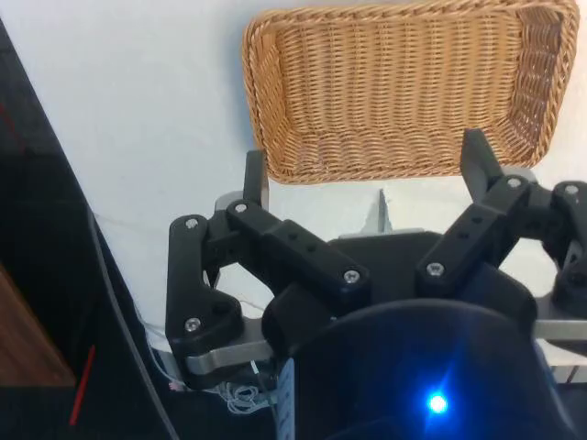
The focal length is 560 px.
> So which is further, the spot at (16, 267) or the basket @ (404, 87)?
the spot at (16, 267)
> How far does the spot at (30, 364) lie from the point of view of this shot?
110.3cm
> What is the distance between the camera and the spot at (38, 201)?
138.9cm
